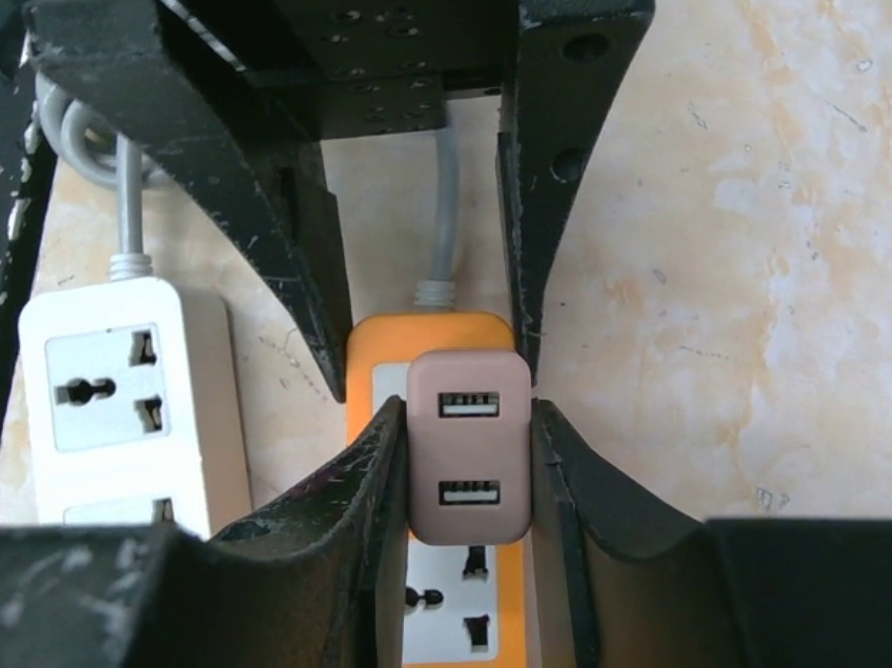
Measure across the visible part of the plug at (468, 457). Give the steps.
Real span ≈ 3.9 cm
Opposite edges: (468, 350), (468, 544)
Apparent span = 544 - 350 = 194 px
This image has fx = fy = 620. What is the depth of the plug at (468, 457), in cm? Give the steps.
Depth = focal length * real span / apparent span = 620 * 3.9 / 194 = 12.5 cm
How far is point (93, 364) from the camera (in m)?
0.179
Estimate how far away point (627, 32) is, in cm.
9.7
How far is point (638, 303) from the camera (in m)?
0.220
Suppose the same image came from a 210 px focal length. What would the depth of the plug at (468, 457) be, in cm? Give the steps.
Depth = focal length * real span / apparent span = 210 * 3.9 / 194 = 4.2 cm
